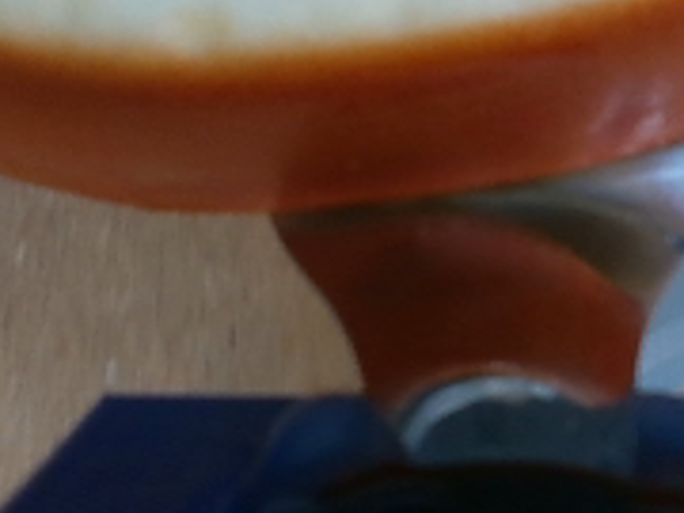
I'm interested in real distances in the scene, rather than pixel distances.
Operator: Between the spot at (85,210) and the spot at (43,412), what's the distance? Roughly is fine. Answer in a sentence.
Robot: The spot at (85,210) and the spot at (43,412) are 2 in apart.
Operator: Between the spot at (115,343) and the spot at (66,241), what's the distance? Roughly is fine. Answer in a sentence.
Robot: The spot at (115,343) and the spot at (66,241) are 1 in apart.
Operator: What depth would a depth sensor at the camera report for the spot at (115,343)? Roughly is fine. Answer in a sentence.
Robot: The camera's distance to the spot at (115,343) comes out to 10 in.
